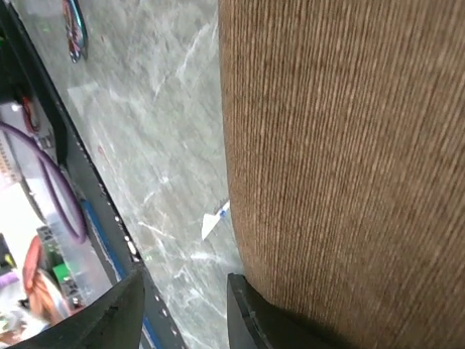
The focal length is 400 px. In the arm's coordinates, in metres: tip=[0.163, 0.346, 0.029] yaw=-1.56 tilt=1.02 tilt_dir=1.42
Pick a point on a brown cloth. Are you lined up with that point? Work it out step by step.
Brown cloth: pixel (368, 104)
Spot straight below the gripper: (222, 265)
Offset right in the image ≈ 0.048 m
Offset up in the image ≈ 0.086 m
Image right, in the arm's axes = (cos(yaw), sin(yaw)) = (cos(-1.56), sin(-1.56)) = (0.011, -1.000)
Image up, in the arm's axes = (-sin(yaw), cos(yaw)) = (1.000, 0.011)
Move = offset right · image right + offset up · image up = 0.048 · (0.011, -1.000) + 0.086 · (1.000, 0.011) = (0.087, -0.047) m
New position = tip + move = (0.163, 0.346) + (0.087, -0.047) = (0.250, 0.299) m
Length of the move = √(0.087² + (-0.047)²) = 0.099 m
Lined up (within 0.02 m)? 0.099 ≥ 0.02, so no
